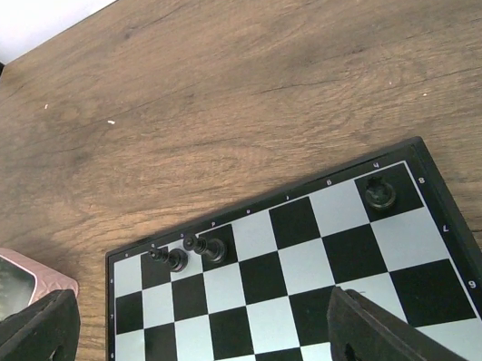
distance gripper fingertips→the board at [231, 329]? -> about 6.6 inches
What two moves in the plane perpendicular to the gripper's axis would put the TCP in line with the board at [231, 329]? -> right 0.8 inches, then down 5.0 inches
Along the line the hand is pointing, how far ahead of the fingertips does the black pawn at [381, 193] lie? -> about 4.7 inches
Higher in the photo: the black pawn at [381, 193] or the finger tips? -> the black pawn at [381, 193]
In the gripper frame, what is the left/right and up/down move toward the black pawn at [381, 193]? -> right 4.2 inches, then down 0.9 inches
